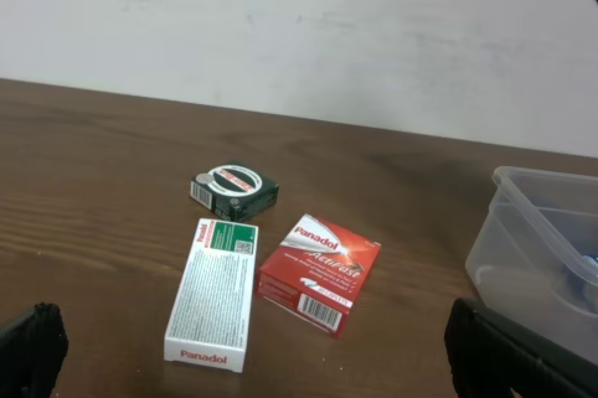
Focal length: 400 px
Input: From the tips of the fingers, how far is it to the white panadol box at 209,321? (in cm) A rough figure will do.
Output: Looks like 17 cm.
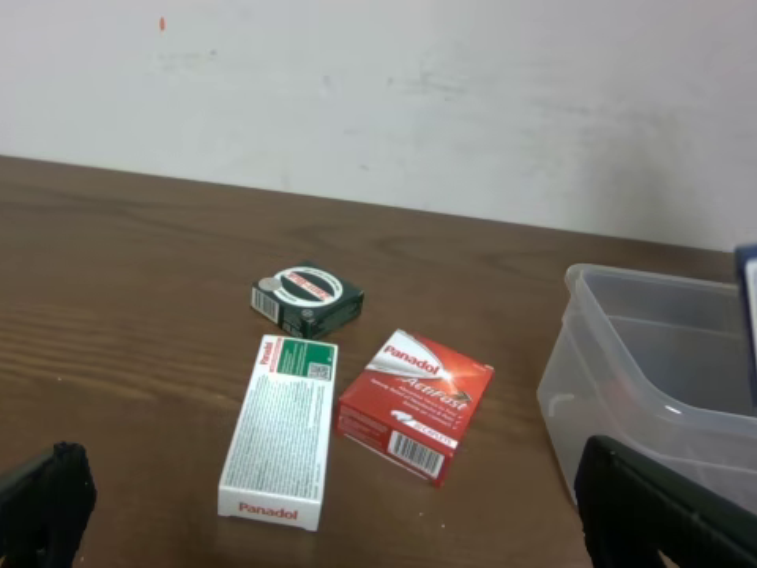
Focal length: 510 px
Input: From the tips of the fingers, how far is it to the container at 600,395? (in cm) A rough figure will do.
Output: Looks like 23 cm.
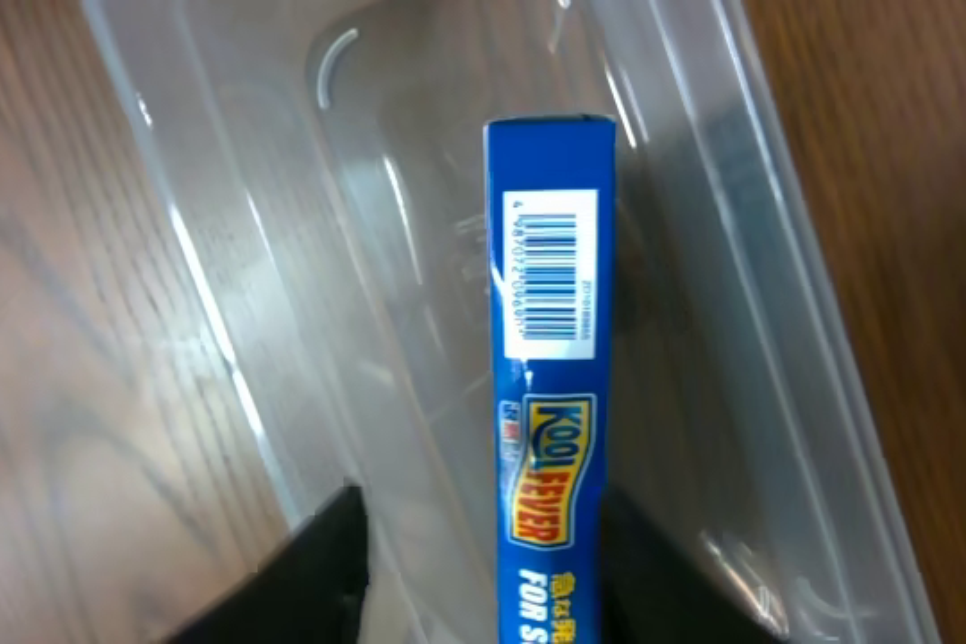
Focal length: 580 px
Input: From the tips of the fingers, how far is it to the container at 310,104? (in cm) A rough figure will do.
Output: Looks like 19 cm.
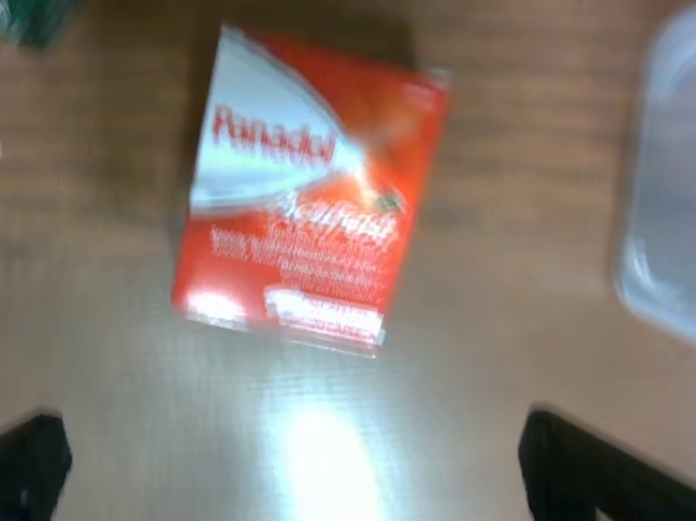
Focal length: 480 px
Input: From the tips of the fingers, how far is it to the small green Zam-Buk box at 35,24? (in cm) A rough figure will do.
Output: Looks like 14 cm.
